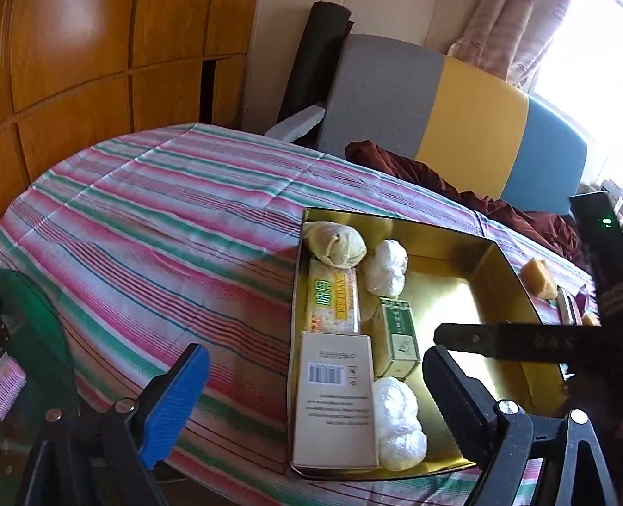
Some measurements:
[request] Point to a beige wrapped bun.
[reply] 334,243
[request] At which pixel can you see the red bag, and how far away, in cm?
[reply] There isn't a red bag in this view.
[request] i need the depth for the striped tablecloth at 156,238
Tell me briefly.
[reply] The striped tablecloth at 156,238 is at a depth of 31.6cm.
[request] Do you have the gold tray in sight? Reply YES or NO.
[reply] YES
